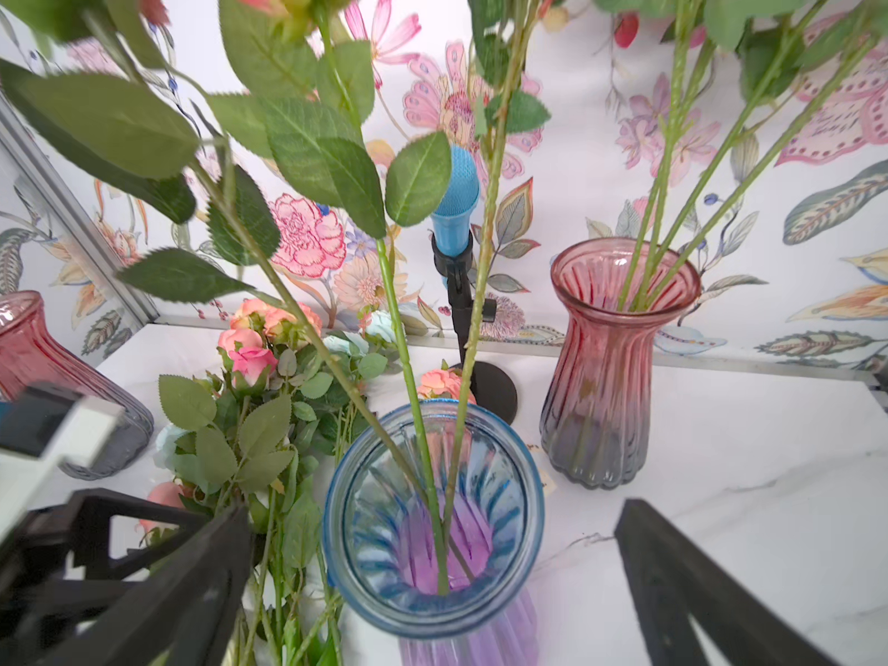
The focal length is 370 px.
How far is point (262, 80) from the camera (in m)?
0.176
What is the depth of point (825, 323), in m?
0.426
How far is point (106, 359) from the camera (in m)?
0.674
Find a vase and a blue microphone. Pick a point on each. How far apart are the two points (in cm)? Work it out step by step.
Vase: pixel (472, 627), depth ≈ 13.3 cm
Blue microphone: pixel (453, 211), depth ≈ 28.9 cm
Offset in the image plane ≈ 18.1 cm
Depth offset = 28.9 - 13.3 = 15.6 cm
Distance = √(offset in the image plane² + depth offset²) = √(18.1² + 15.6²) = 23.9 cm
